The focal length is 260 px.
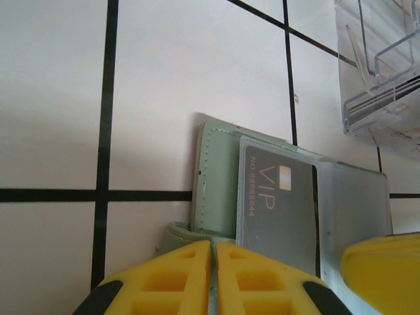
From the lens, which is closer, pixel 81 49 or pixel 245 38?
pixel 81 49

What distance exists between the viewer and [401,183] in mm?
214

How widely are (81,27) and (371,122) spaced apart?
6.71 inches

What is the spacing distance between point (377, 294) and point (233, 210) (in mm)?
67

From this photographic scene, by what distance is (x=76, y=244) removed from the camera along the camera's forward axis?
3.10 inches

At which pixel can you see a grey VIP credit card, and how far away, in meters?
[275, 203], 0.115 meters

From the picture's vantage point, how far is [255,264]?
7.4cm

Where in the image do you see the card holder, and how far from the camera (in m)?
(216,177), 0.103 m

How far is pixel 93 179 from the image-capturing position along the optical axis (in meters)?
0.084

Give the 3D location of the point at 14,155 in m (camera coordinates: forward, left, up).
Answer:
(0.073, 0.055, 0.001)

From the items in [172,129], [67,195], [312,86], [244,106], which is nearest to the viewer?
[67,195]

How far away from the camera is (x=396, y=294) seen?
9.8 cm

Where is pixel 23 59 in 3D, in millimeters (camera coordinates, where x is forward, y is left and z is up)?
(78, 56, 30)

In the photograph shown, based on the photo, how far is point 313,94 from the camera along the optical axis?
160 millimetres

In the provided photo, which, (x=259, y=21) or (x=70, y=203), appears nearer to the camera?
(x=70, y=203)

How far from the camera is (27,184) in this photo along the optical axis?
7.4cm

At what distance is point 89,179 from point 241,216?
58 mm

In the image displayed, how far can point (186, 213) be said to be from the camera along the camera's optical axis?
0.332ft

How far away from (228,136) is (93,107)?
2.10 inches
